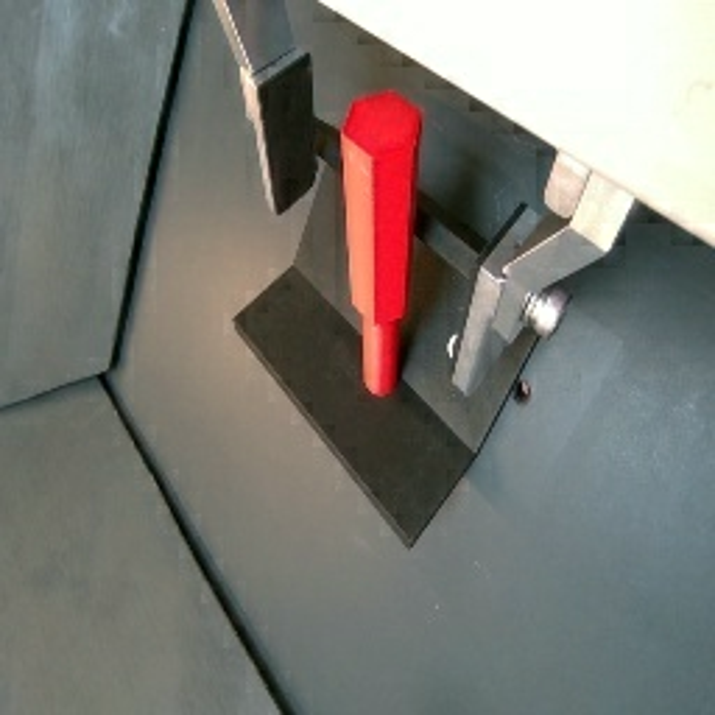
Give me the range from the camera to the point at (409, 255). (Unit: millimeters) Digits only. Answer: 141
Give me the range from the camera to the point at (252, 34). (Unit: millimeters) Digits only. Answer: 132
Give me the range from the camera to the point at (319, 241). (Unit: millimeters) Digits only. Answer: 222
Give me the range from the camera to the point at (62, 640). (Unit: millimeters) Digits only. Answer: 287
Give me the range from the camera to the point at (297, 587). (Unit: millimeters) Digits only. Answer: 256
